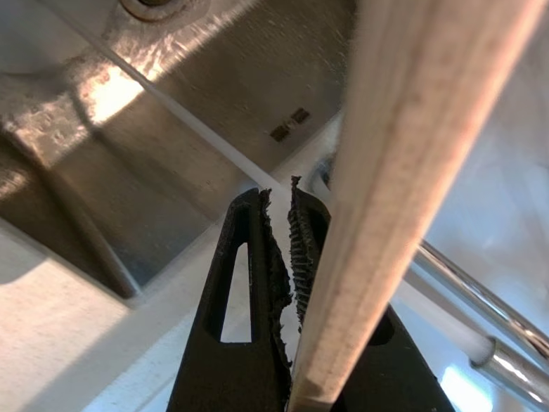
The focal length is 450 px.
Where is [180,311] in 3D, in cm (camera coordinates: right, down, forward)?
(-10.6, 11.8, 49.5)

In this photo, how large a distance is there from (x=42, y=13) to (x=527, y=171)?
0.558 metres

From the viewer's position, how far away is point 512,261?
1.699 ft

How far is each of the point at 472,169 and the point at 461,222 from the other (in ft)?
0.248

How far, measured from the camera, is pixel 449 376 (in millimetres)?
475

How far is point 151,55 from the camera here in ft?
1.712

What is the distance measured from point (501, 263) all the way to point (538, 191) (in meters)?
0.105

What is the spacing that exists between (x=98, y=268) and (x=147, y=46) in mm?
260

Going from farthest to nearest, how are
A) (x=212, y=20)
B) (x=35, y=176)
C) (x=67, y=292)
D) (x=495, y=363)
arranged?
(x=212, y=20) → (x=35, y=176) → (x=67, y=292) → (x=495, y=363)

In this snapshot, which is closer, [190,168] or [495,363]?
[495,363]

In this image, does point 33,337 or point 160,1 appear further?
point 160,1

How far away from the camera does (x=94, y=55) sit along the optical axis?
470mm

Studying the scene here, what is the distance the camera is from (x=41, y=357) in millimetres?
357

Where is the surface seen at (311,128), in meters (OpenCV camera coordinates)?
(0.039, -0.085, 0.506)

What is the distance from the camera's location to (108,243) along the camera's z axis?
0.463m

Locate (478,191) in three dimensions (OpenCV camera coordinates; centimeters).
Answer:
(24.0, -1.7, 55.9)

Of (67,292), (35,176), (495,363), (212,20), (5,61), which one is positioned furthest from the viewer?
(212,20)

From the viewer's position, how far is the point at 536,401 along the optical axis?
0.900 ft

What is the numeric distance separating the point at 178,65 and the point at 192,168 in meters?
0.144

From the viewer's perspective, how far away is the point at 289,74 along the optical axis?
0.537 meters

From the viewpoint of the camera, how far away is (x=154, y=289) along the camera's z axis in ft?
1.457

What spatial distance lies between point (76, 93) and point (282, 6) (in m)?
0.276

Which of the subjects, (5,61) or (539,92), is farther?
(539,92)
